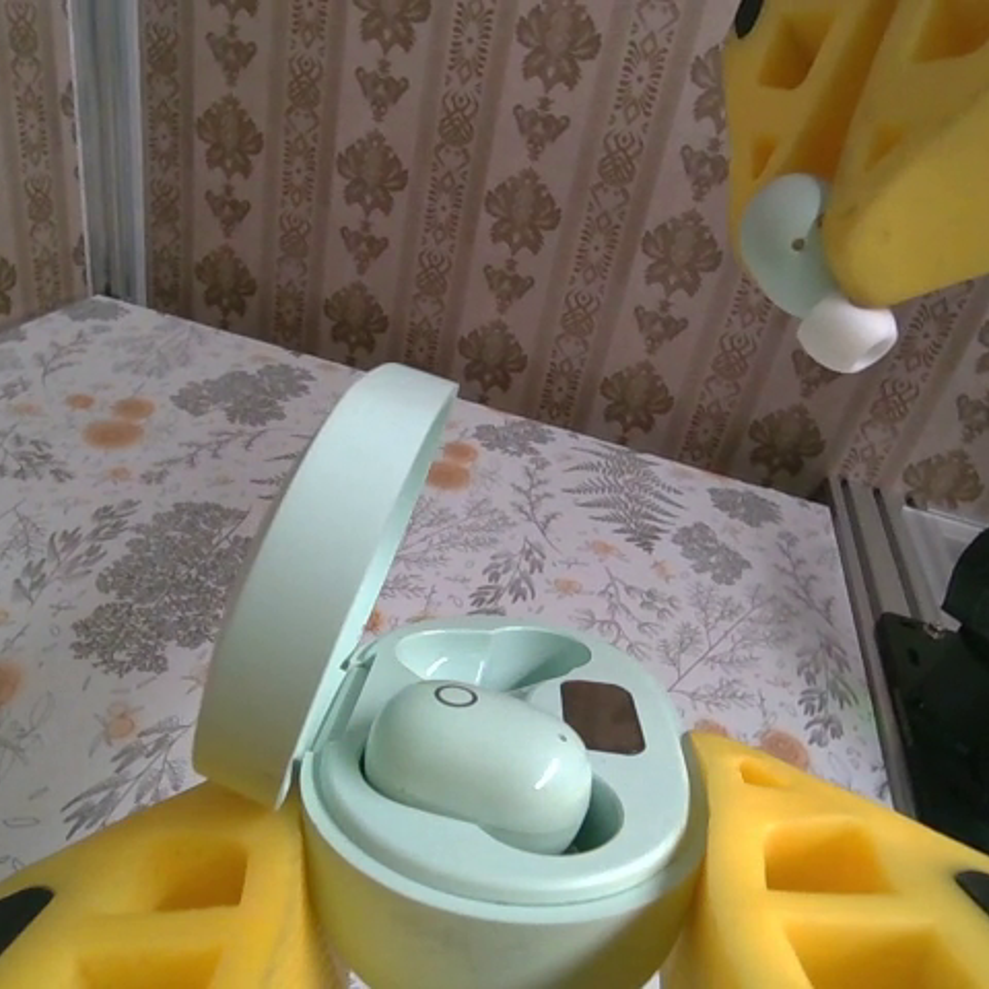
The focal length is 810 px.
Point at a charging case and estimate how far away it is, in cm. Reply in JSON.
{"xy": [425, 901], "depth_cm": 6.2}
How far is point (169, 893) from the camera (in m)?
0.068
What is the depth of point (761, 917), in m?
0.058
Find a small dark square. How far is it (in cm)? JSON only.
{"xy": [598, 711], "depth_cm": 8.9}
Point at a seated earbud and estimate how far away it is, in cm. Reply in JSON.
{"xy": [470, 753], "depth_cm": 7.0}
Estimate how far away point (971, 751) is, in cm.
43.7
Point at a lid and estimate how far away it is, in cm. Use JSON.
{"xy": [328, 536], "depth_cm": 6.1}
